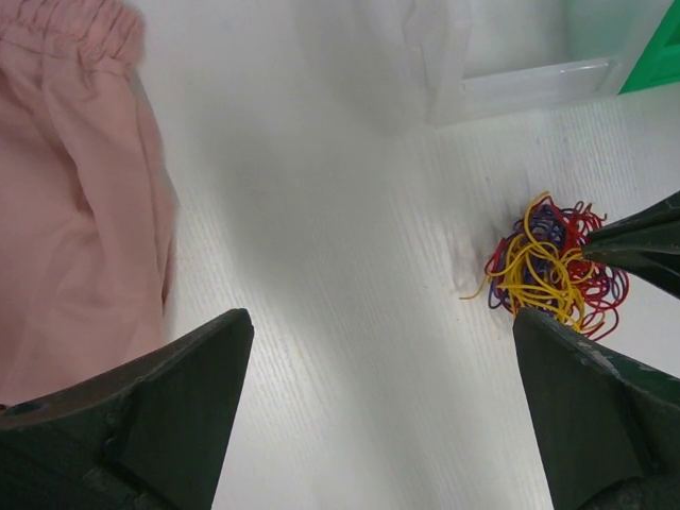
From the camera, how far is the spot at pixel (448,409)?
Approx. 12.5 in.
Is it more than 20 in from the camera to the spot at pixel (222,143)?
No.
How far back from the lens is the spot at pixel (317,281)?
Approx. 11.5 in.
Tell me how far into the scene the spot at pixel (400,267) sits, measured from the camera.
Approx. 11.7 in.
